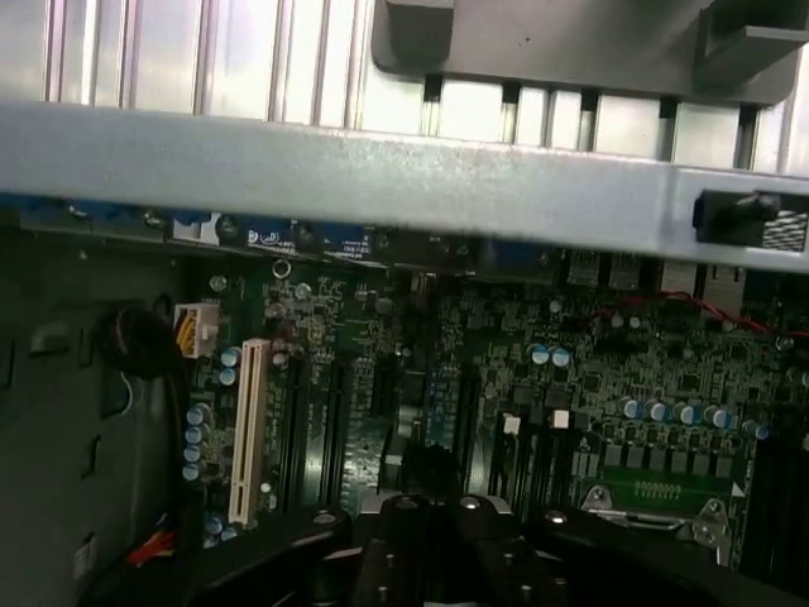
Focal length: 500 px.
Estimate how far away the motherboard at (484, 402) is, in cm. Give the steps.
Physical size ≈ 28.2 cm
Edge pixels: (192, 390), (781, 415)
Size in pixels = sqrt((781 - 192)^2 + (415 - 390)^2) = 590 px
Depth = focal length * physical size / size in pixels = 500 * 28.2 / 590 = 23.9 cm
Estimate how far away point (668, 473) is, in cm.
23.5
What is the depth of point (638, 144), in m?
0.250
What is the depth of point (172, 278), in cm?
23.0
